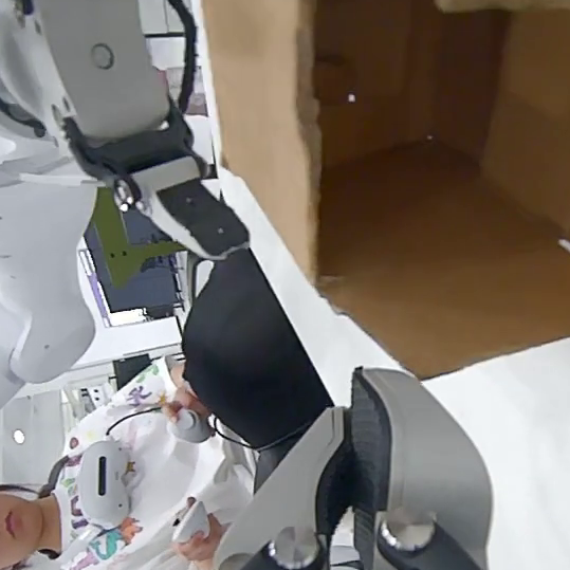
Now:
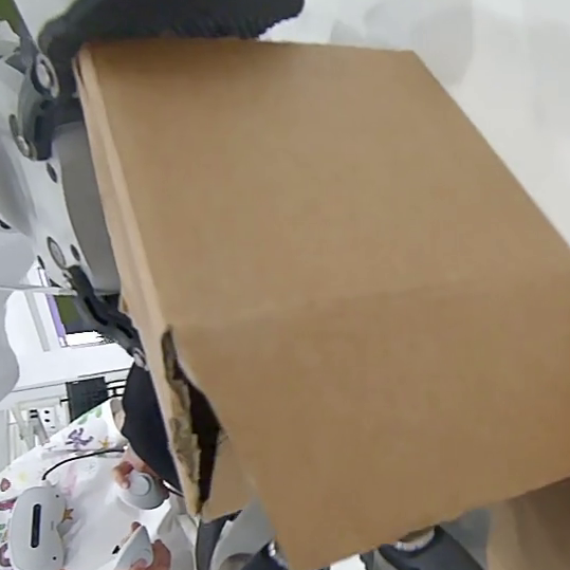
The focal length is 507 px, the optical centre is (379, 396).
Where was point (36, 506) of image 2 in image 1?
[101, 458]
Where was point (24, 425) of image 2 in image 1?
[76, 403]
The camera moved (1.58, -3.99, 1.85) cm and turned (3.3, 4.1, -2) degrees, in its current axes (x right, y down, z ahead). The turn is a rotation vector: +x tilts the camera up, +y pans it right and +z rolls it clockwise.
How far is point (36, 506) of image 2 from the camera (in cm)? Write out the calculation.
In image 1: (101, 458)
Lens distortion: too large to triangulate
Depth by eye ≈ 83.6 cm
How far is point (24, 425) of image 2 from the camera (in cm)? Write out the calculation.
In image 1: (76, 403)
Lens distortion: too large to triangulate
Depth by eye ≈ 502.7 cm
